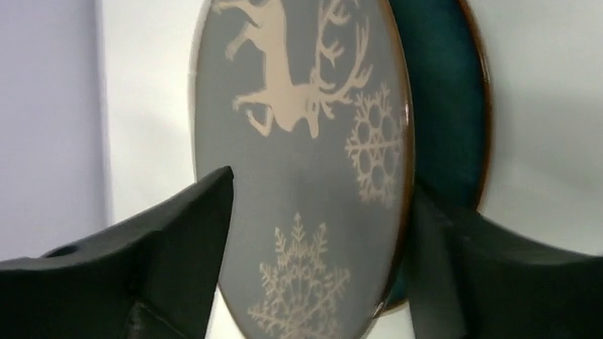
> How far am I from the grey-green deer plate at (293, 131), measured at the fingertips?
8.0 centimeters
